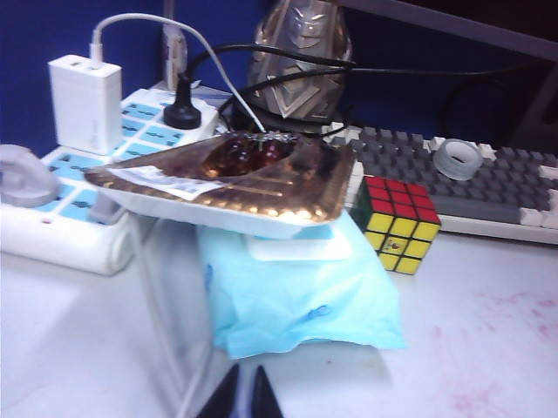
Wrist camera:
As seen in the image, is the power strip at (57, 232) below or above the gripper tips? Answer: The power strip at (57, 232) appears above the gripper tips in the image.
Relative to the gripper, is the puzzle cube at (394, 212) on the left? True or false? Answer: False.
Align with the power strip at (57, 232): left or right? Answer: Left!
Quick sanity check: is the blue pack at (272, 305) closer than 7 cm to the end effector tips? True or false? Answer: False.
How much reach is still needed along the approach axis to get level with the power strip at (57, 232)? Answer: Something like 15.5 cm.
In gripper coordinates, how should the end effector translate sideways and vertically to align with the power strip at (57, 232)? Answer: In the gripper frame, pointing the fingers straight at the power strip at (57, 232) calls for a shift of 14.3 cm left and 6.1 cm down.
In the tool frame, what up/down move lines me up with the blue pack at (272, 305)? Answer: The TCP, moving up or down in the gripper frame to center on the blue pack at (272, 305), needs to go 7.6 cm down.
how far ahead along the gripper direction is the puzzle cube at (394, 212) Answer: About 20.8 cm, forward only.
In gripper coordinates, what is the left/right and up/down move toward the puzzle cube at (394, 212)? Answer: It's 9.2 cm right and 7.4 cm down in the gripper's frame.
